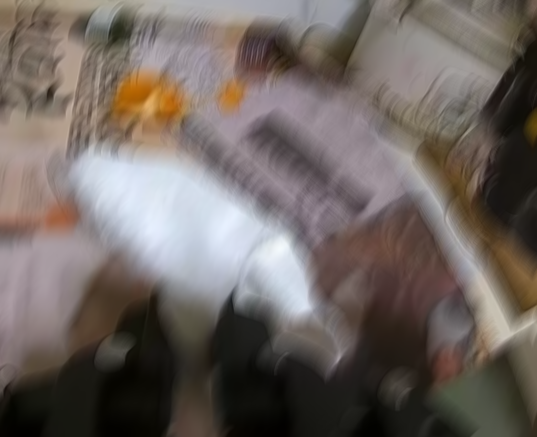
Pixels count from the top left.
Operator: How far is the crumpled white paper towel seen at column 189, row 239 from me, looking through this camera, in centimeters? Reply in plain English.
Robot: 9.9 centimeters from the camera.
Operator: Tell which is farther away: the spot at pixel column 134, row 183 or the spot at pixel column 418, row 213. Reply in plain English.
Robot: the spot at pixel column 418, row 213
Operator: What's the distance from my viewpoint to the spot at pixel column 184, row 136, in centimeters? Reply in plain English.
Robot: 42.0 centimeters from the camera.
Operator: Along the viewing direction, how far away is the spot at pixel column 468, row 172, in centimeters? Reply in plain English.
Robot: The depth is 56.2 centimeters.
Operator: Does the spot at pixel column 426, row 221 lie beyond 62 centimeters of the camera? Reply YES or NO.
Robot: NO
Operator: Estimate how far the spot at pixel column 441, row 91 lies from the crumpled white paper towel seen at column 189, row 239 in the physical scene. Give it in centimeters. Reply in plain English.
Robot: 52.8 centimeters
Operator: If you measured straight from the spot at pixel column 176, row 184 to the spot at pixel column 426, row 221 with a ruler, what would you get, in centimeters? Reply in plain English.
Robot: Roughly 44.0 centimeters.
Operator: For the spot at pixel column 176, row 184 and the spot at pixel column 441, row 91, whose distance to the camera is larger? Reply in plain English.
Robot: The spot at pixel column 441, row 91 is the more distant one.
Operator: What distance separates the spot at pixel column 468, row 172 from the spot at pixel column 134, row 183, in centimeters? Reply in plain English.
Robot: Estimated: 58.2 centimeters.
